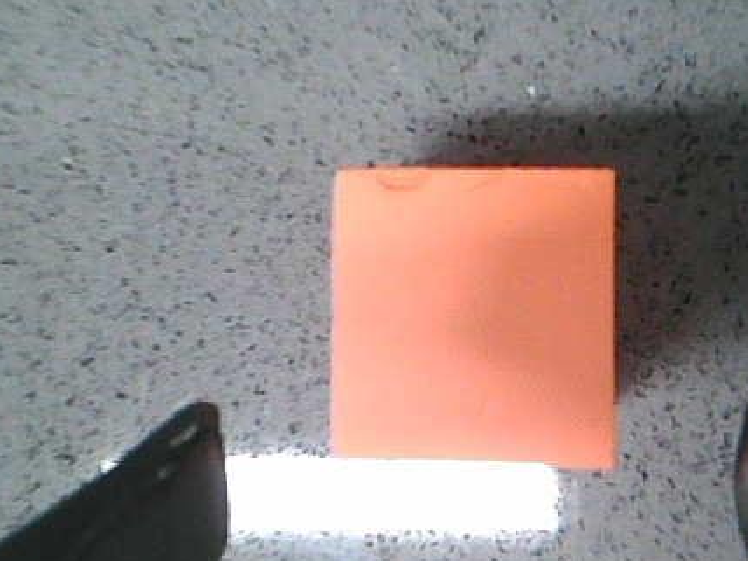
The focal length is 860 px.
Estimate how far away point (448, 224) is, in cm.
18.1
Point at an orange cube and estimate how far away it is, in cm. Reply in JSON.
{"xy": [474, 273], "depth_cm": 17.9}
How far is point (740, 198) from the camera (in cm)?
23.2
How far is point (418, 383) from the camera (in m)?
0.180
